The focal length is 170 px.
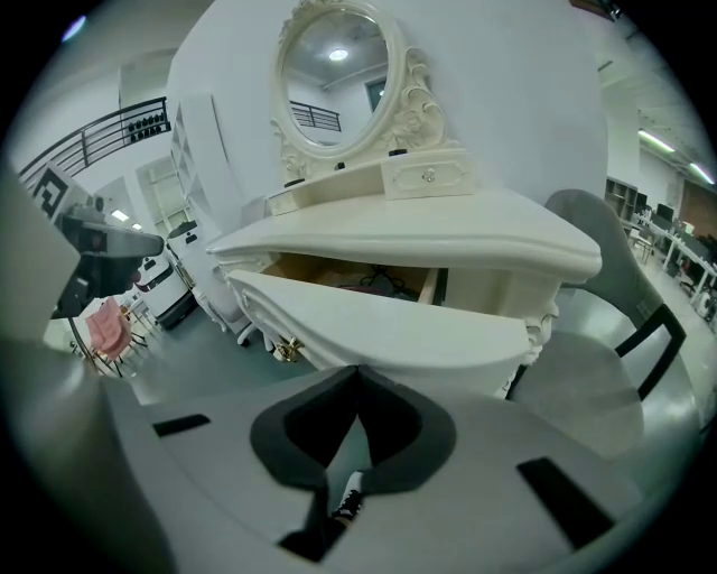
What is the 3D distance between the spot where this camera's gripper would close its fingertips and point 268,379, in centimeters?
106.1

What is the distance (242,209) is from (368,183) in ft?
3.51

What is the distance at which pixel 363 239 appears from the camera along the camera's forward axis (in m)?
0.16

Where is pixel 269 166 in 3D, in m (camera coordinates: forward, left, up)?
(0.711, 0.455, 0.613)

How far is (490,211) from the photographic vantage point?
16.0 cm

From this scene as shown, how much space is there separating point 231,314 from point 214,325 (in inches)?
40.56

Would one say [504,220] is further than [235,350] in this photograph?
No

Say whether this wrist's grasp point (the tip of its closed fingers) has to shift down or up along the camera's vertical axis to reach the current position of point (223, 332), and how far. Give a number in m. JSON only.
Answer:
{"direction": "down", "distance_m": 0.385}

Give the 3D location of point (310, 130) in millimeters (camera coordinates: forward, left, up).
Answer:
(512, 181, 604)

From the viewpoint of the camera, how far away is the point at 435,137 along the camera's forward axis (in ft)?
1.12

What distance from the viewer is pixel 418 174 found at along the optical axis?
0.854 feet

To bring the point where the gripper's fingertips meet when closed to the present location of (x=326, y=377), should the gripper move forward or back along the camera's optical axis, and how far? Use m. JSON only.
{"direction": "back", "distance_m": 0.019}

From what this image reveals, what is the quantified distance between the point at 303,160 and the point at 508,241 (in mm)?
741

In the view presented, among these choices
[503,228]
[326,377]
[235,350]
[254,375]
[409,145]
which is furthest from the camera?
[235,350]

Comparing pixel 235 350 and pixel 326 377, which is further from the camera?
pixel 235 350

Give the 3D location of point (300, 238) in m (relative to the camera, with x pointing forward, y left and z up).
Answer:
(0.222, 0.078, 0.064)

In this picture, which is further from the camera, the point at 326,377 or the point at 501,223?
the point at 501,223

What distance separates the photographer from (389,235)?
0.482 feet

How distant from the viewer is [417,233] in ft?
0.45

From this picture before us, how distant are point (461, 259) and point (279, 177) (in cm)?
87.6

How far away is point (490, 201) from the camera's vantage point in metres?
0.20

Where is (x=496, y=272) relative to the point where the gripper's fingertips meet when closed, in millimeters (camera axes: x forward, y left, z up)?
(40, -152, 65)

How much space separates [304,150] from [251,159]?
0.51 meters

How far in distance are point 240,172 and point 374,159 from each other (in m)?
1.03

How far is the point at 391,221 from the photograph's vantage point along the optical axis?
0.595 ft

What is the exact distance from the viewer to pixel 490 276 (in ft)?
0.50

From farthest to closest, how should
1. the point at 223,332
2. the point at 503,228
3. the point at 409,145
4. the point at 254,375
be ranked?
the point at 223,332, the point at 254,375, the point at 409,145, the point at 503,228
